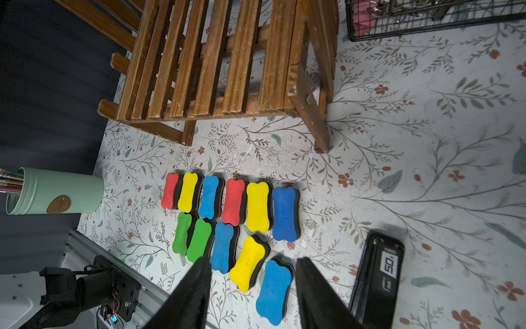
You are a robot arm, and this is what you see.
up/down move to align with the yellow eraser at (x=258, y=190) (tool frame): down 8cm
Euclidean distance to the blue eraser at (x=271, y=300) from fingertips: 21cm
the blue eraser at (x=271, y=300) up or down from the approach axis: down
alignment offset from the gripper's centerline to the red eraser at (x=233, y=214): left 4cm; down 12cm
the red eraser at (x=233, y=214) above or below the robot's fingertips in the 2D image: above
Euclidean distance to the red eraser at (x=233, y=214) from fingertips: 22cm
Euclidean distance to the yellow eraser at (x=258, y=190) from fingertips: 20cm
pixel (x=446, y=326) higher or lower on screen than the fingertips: lower
